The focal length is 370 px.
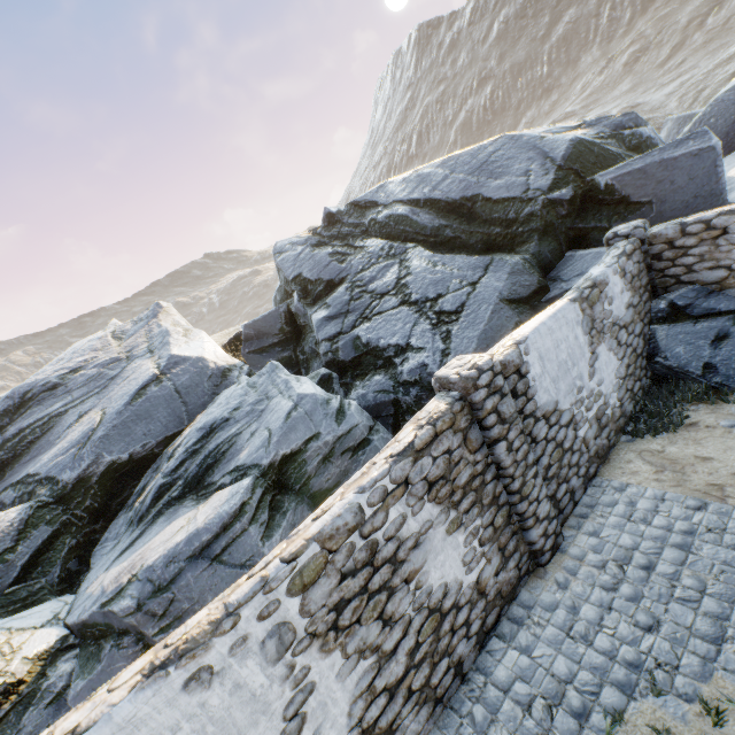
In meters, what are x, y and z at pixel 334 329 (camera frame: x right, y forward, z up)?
(-0.99, 11.09, 1.16)

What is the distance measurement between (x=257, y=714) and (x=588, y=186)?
12.3 metres

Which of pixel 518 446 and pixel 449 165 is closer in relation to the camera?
pixel 518 446

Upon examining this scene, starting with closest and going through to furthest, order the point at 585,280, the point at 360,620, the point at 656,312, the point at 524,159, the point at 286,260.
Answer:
1. the point at 360,620
2. the point at 585,280
3. the point at 656,312
4. the point at 524,159
5. the point at 286,260

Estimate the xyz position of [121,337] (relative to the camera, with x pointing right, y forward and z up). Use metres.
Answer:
(-10.50, 15.66, 1.30)

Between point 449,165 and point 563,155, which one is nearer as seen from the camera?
point 563,155

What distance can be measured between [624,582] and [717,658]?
104cm

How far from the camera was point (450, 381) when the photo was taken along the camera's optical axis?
15.6ft

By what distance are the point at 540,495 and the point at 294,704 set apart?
390 centimetres

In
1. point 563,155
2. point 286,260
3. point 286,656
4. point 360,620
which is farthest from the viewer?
point 286,260

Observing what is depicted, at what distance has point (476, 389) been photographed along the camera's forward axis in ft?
15.0

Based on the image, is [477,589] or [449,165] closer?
[477,589]

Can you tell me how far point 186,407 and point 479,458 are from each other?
9.46 meters

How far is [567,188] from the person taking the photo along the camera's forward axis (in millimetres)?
9836

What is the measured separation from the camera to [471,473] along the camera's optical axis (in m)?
4.68

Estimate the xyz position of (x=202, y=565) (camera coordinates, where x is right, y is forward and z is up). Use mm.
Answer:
(-2713, 6051, -3262)

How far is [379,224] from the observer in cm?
1339

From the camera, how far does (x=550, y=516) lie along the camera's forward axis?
543 centimetres

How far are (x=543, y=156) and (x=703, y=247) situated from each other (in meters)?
5.82

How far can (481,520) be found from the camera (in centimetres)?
479

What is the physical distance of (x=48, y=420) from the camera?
12289 millimetres

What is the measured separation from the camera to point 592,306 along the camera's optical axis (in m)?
6.52

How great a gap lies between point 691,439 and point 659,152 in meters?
7.15
